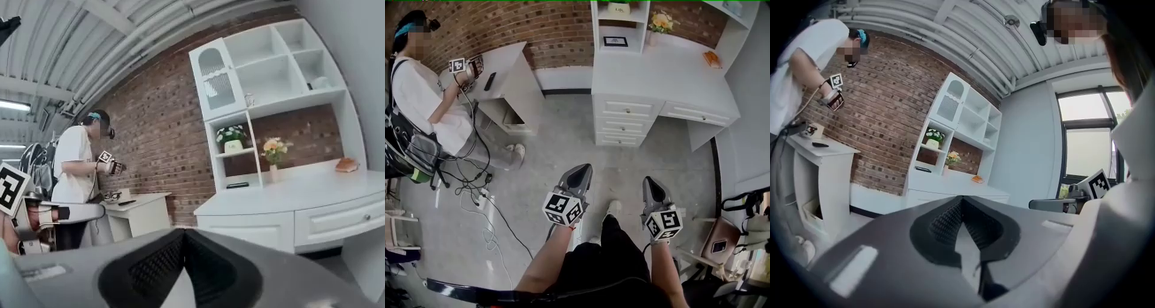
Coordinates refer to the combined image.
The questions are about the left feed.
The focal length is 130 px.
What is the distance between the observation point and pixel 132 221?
2.811ft

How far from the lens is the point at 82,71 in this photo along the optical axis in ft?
5.673

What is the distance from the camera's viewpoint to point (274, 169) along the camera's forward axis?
0.828 metres

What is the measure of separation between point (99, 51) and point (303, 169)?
2884 mm

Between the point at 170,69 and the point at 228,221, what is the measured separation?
1.667 m

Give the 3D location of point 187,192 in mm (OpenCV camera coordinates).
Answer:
(-42, 384, 1295)

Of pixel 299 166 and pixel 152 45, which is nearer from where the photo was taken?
pixel 299 166

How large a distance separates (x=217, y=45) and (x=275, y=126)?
0.784 m

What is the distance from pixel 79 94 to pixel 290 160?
3.033 metres

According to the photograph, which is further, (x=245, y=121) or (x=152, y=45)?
(x=152, y=45)

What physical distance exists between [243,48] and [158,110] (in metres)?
1.077

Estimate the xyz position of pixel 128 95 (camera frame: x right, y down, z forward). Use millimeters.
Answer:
(-913, -867, 1743)

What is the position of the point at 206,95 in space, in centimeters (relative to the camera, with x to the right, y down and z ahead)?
(10.3, -41.9, 91.3)

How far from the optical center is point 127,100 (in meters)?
1.753

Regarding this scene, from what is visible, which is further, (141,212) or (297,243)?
(141,212)

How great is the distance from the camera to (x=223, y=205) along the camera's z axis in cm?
57.7

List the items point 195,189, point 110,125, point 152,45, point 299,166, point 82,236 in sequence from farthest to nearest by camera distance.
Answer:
1. point 110,125
2. point 152,45
3. point 195,189
4. point 299,166
5. point 82,236

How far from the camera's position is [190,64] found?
1.354m

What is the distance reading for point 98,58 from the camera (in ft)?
5.326

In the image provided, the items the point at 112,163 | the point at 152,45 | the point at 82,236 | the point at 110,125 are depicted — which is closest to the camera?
the point at 82,236

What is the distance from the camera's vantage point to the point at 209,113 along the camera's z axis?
2.953 feet

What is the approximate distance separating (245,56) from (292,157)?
944mm

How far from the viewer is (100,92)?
2003 mm
